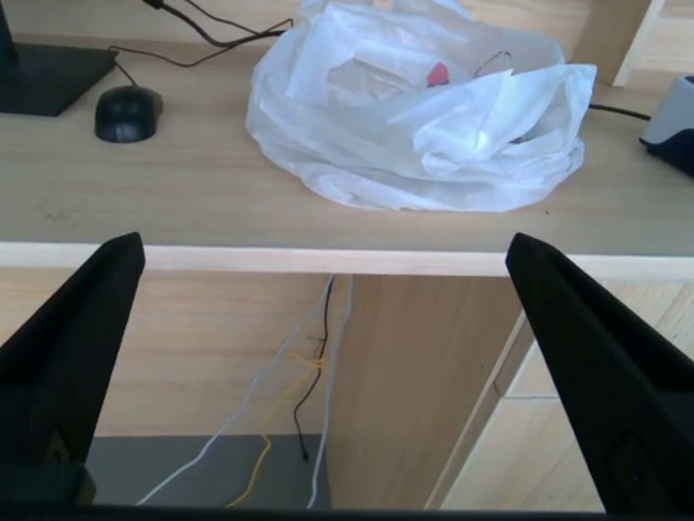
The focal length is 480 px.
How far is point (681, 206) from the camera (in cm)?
38.5
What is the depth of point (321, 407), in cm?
114.1
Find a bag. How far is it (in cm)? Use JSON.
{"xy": [420, 104], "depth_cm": 31.3}
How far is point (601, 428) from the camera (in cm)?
9.0
